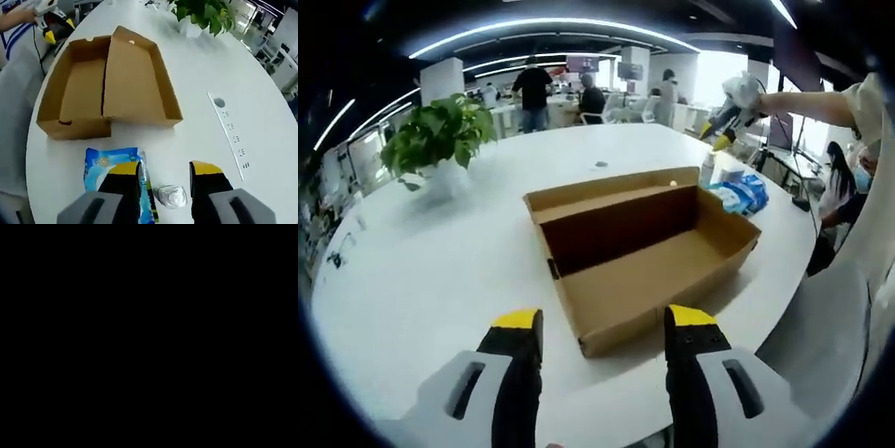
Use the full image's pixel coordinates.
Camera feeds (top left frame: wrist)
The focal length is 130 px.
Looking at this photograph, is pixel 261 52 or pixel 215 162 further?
pixel 261 52

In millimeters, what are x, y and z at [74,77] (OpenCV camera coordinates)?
(-248, -106, 355)

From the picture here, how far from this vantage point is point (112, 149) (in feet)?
0.864

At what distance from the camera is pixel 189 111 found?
33.0 centimetres

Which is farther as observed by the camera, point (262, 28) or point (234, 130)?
point (262, 28)

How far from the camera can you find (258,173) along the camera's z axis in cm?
23.5

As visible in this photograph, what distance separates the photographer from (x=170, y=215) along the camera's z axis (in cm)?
19.5

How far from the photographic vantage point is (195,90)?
1.223 feet

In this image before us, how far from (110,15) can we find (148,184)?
0.977m

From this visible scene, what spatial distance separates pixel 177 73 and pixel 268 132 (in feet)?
1.358

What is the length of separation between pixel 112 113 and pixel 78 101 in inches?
6.50

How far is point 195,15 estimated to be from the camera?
0.413 metres

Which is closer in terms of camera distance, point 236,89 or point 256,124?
point 256,124

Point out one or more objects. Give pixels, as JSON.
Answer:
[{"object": "small clear bottle", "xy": [171, 195]}]

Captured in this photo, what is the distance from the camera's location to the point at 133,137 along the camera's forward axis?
0.926ft

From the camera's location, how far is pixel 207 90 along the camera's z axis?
379 mm

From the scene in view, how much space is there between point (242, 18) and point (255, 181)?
6.654 metres

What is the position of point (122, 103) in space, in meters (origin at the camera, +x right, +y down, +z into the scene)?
(-0.052, -0.017, 0.242)
